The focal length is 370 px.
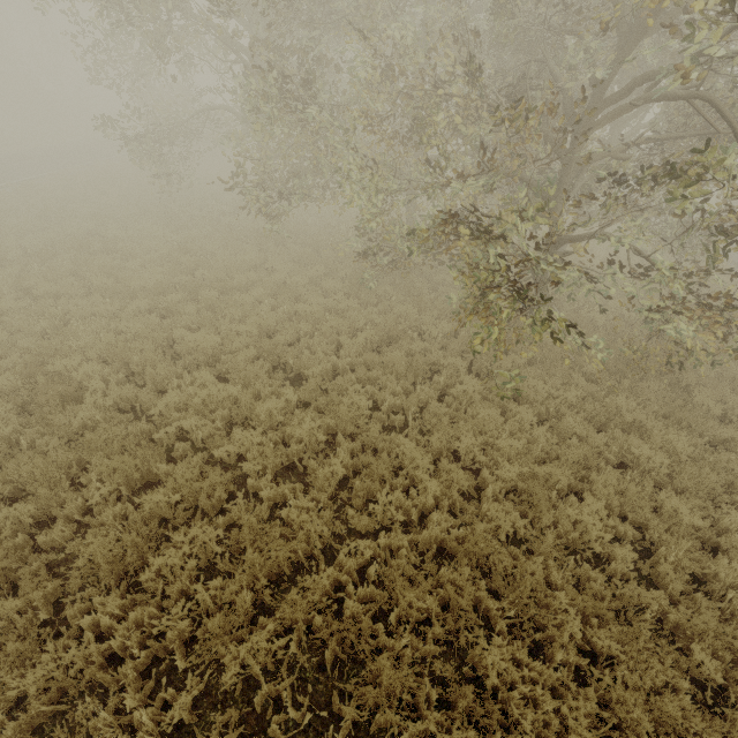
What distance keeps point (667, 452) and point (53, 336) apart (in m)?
13.0

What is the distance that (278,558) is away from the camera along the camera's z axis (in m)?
4.75

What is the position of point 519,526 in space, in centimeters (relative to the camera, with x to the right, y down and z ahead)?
(222, 232, 544)

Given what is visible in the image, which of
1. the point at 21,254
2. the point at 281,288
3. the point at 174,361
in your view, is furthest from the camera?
the point at 21,254

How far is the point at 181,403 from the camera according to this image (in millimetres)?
6957

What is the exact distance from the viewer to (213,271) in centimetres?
1195

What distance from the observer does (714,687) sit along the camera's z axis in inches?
167

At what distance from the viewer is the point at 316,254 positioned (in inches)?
535

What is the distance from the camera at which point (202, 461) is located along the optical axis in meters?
6.41

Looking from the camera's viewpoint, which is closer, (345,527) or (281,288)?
(345,527)

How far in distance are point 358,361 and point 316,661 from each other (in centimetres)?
560

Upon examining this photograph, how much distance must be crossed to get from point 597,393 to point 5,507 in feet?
33.6

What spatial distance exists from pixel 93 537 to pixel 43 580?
642 mm

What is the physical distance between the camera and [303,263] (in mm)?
12266

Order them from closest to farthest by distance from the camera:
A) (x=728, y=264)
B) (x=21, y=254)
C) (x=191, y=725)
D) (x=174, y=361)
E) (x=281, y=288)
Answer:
(x=191, y=725) < (x=174, y=361) < (x=281, y=288) < (x=21, y=254) < (x=728, y=264)

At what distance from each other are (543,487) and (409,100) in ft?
28.7

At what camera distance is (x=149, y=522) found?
5320mm

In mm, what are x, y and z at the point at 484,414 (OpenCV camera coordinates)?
(2216, 871, 7055)

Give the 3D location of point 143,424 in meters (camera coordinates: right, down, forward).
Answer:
(-4.00, 0.99, 6.54)

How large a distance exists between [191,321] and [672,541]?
10.6m

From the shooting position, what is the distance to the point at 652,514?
5.65 metres

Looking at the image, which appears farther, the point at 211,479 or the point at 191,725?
the point at 211,479

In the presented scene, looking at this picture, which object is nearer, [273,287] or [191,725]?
[191,725]
